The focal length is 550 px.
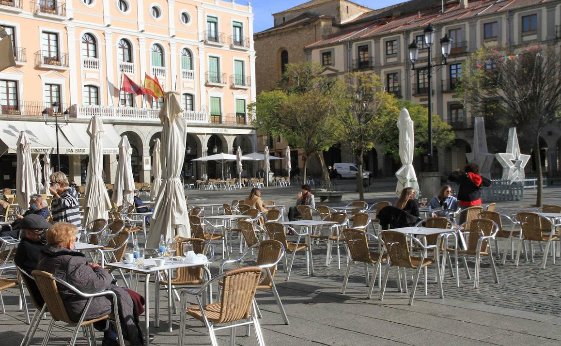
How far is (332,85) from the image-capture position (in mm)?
34242

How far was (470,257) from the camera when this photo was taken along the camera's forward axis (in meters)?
9.38

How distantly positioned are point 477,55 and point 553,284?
19.6 meters

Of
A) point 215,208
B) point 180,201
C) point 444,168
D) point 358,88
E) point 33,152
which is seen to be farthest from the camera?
point 444,168

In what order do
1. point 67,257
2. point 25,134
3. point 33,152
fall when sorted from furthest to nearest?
point 33,152 → point 25,134 → point 67,257

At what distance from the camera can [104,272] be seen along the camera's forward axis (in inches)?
185

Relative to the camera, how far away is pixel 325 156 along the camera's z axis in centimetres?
5183

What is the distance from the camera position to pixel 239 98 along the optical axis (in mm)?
43556

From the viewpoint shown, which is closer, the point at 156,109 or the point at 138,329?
the point at 138,329

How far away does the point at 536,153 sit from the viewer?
17.7m

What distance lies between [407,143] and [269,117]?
2250 cm

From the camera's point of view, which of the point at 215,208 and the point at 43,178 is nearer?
the point at 215,208

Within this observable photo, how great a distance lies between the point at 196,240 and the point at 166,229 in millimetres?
2376

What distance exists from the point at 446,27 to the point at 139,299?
4308 centimetres

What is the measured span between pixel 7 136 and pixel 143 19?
12.5m

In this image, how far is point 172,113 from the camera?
8.58 m

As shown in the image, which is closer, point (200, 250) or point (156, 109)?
point (200, 250)

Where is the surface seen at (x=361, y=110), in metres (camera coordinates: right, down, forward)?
(3.33, -2.57, 22.80)

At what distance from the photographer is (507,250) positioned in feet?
31.2

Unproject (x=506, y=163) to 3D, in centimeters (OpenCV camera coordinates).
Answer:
(990, -41, 2440)

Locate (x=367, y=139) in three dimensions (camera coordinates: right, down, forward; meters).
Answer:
(3.61, -1.40, 23.08)

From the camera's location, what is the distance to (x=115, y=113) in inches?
1394

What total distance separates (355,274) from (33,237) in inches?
179
